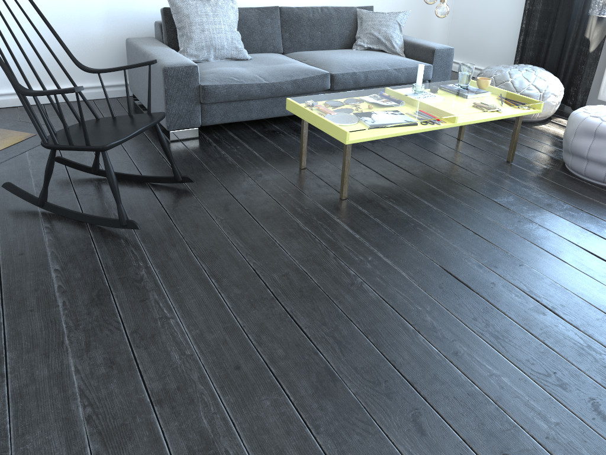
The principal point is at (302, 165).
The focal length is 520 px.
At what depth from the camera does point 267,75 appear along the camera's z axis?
139 inches

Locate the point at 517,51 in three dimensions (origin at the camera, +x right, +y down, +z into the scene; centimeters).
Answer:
(196, -104, 477)

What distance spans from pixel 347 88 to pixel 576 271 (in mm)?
2069

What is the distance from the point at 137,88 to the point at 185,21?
24.6 inches

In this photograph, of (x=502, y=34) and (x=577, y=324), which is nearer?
(x=577, y=324)

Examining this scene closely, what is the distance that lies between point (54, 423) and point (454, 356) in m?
1.18

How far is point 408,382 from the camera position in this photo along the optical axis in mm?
1568

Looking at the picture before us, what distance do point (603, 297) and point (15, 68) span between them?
3835mm

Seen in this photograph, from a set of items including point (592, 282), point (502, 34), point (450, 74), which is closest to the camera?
point (592, 282)

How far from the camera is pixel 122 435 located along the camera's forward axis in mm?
1345

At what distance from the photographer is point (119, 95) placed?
163 inches

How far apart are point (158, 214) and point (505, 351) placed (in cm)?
156

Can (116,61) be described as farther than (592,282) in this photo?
Yes

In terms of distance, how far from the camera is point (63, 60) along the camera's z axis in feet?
12.7

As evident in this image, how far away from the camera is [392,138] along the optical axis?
3540 millimetres

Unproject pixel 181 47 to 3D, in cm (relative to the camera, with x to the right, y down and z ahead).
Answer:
(-84, -82, 362)

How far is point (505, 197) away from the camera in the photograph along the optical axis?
109 inches

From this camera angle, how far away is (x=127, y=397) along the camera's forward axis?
1459 mm

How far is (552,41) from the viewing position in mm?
4431

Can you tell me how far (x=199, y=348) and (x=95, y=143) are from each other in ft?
3.28

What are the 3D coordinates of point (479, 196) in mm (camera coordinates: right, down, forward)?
(937, 168, 2765)

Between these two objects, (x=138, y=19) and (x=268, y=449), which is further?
(x=138, y=19)

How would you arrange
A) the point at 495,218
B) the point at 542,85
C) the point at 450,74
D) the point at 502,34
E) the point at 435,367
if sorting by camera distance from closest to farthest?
1. the point at 435,367
2. the point at 495,218
3. the point at 542,85
4. the point at 450,74
5. the point at 502,34
